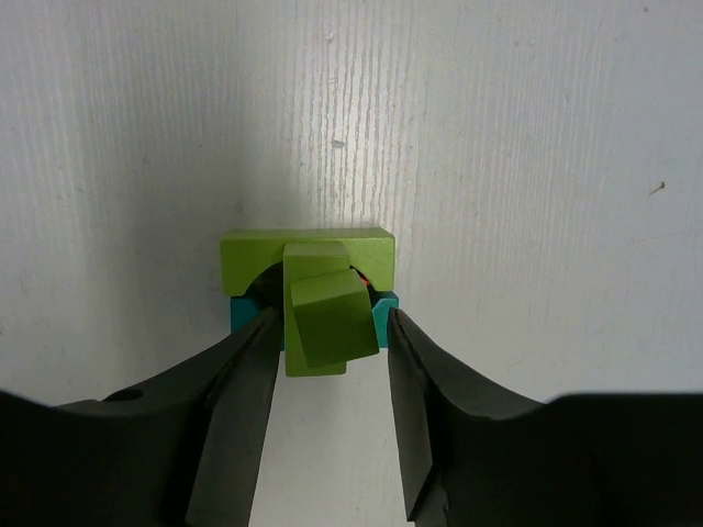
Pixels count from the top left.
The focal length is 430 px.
- direct distance the lime top cube at (326, 322)–the spot at (358, 505): 0.166 m
- camera depth of the lime top cube at (326, 322): 0.140 m
- the spot at (673, 303) distance from lens: 0.253 m
- 3D distance between the spot at (331, 36) and the spot at (17, 154): 0.143 m
- the spot at (358, 505) depth from viewpoint: 0.252 m
